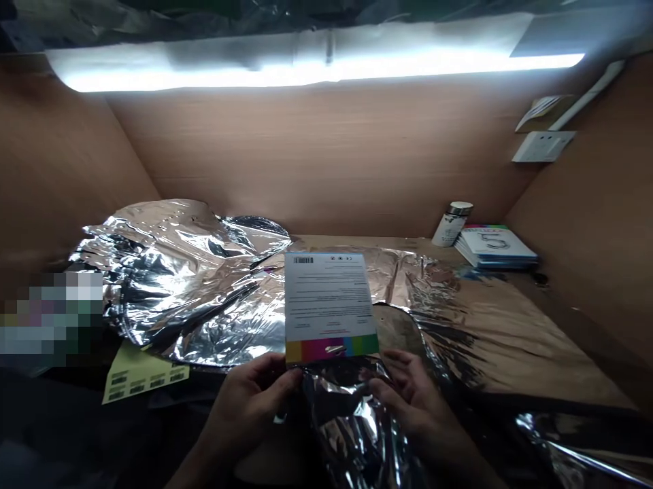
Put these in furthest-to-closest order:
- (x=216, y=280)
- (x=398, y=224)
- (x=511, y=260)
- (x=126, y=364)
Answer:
(x=398, y=224), (x=511, y=260), (x=216, y=280), (x=126, y=364)

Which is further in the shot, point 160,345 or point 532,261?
point 532,261

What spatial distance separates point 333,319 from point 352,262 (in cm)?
12.3

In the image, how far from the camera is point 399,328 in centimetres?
46.2

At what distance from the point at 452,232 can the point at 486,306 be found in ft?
1.031

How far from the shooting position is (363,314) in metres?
0.329

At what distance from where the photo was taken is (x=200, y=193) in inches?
28.09

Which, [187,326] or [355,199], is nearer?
[187,326]

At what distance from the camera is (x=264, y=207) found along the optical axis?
0.759 meters

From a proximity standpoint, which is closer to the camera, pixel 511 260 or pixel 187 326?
pixel 187 326

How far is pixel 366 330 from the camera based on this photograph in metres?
0.322

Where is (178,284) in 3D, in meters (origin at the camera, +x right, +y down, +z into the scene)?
(-0.365, 0.132, 0.502)

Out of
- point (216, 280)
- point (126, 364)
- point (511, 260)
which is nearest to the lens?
point (126, 364)

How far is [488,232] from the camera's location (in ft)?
2.269

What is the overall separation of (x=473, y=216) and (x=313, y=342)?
752mm

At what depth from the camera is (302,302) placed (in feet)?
1.013

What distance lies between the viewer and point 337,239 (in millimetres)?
785

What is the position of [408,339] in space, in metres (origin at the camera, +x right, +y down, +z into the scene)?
(0.161, 0.251, 0.442)

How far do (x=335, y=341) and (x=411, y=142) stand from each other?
0.684m

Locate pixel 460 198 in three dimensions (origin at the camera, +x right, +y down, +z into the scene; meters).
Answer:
(0.425, -0.197, 0.711)

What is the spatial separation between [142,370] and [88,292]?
209 millimetres

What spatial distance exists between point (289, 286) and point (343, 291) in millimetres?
85

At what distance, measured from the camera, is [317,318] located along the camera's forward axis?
308mm
